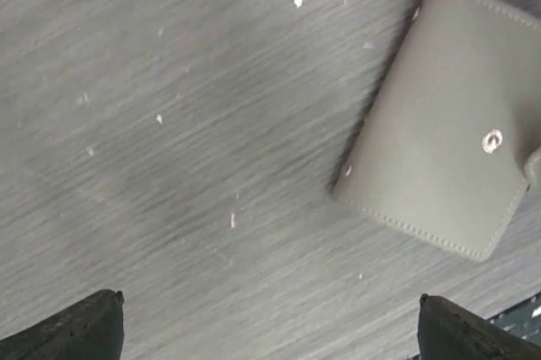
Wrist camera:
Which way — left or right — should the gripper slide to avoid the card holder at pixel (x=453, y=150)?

left

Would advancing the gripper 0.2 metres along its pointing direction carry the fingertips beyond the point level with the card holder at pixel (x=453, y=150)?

yes

